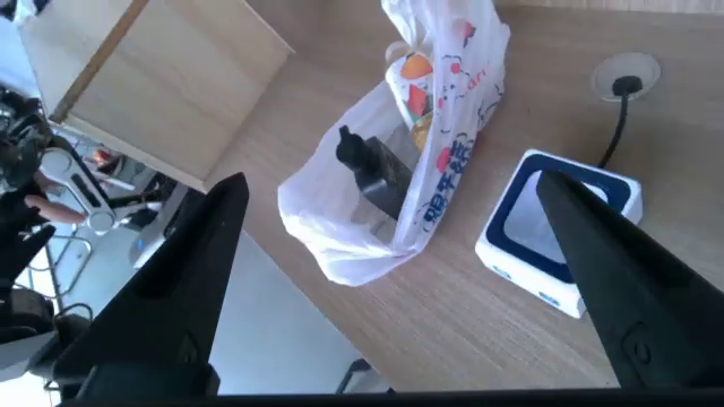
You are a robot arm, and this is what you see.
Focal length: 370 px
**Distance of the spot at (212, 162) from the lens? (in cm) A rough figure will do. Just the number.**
74

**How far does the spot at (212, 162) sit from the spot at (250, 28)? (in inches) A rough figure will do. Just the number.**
11

